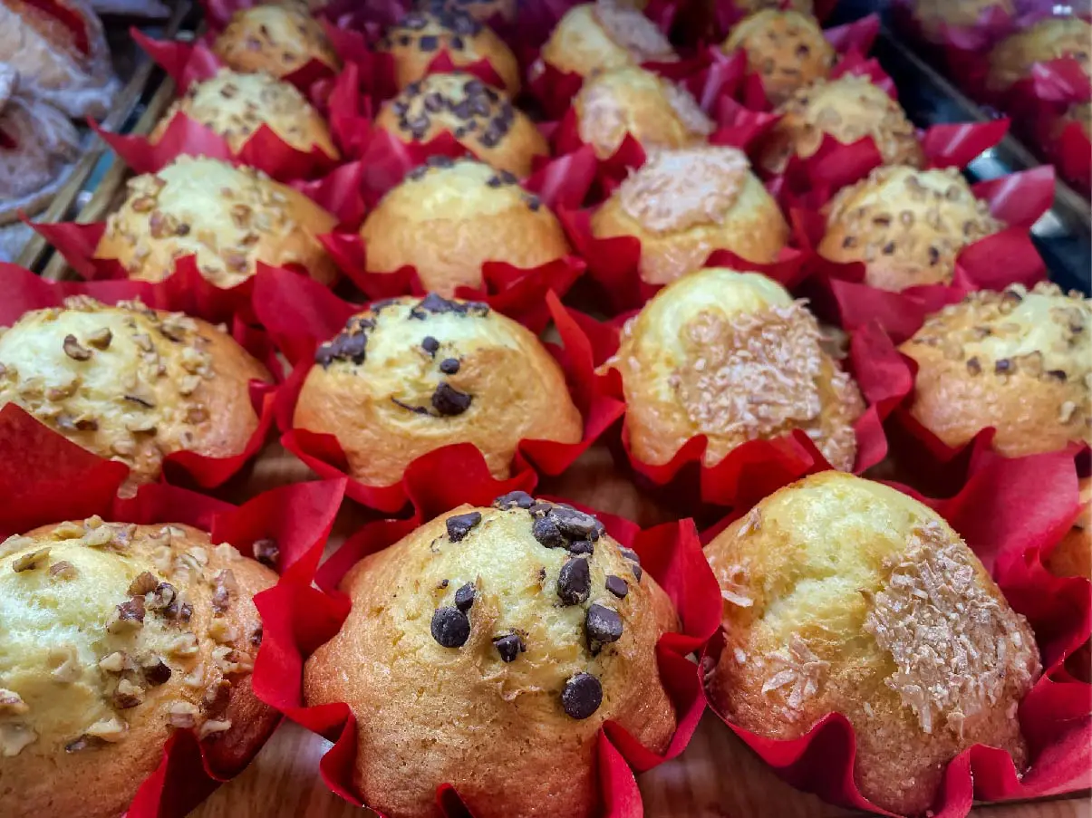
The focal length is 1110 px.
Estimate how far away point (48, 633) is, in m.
0.23
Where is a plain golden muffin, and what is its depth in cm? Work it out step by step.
Pixel: (433, 388)
Edges: (300, 392), (565, 386)
Size in pixels = √((565 − 300)² + (392 − 386)²) = 265 px
Actual size ≈ 7.3 cm
Depth = focal length × actual size / size in pixels = 1110 × 7.3 / 265 = 30.6 cm
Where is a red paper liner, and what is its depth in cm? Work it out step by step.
Pixel: (617, 747)
Edges: (256, 662), (715, 630)
Size in pixels = √((715 − 256)² + (662 − 630)²) = 460 px
Actual size ≈ 10.6 cm
Depth = focal length × actual size / size in pixels = 1110 × 10.6 / 460 = 25.6 cm
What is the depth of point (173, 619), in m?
0.25
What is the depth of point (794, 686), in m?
0.25
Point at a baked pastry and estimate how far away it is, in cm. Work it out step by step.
Pixel: (869, 632)
Edges: (731, 524), (1023, 764)
Size in pixels = √((1023 − 731)² + (764 − 524)²) = 378 px
Actual size ≈ 8.6 cm
Depth = focal length × actual size / size in pixels = 1110 × 8.6 / 378 = 25.3 cm
